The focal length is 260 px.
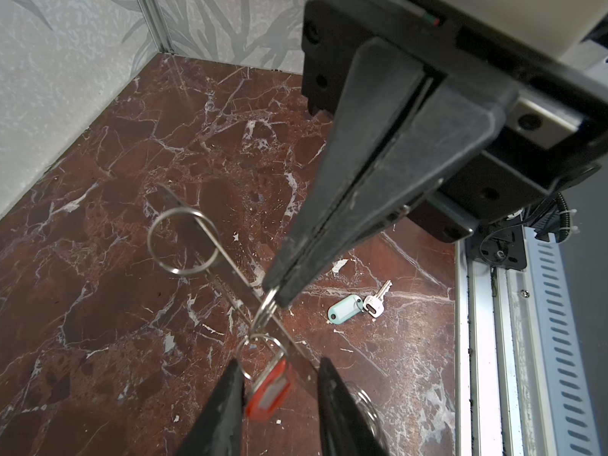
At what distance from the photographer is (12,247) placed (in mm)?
359

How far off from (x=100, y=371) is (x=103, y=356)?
0.052 ft

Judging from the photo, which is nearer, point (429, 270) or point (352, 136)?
point (352, 136)

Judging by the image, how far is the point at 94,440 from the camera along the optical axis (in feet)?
0.851

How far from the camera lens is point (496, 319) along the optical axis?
34.8 cm

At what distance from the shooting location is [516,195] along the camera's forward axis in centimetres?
10.0

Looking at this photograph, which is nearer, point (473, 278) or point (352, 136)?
point (352, 136)

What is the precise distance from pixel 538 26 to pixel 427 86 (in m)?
0.030

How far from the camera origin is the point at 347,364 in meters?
0.309

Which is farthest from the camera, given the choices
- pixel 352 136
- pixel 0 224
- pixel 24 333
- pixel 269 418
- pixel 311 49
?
pixel 0 224

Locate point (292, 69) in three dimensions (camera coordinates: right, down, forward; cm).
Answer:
(-3.2, -38.4, 66.2)

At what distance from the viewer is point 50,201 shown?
0.401 m

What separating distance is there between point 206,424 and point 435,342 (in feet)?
1.088

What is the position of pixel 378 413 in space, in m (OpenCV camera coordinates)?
(0.079, 0.189, 0.289)

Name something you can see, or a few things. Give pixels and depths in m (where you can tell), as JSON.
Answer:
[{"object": "white-tagged key", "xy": [345, 309], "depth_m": 0.337}, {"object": "plate", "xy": [228, 276]}, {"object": "red-tagged key", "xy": [270, 390]}]

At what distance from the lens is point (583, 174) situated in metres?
0.090

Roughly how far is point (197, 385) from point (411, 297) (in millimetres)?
285

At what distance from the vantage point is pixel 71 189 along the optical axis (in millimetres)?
415
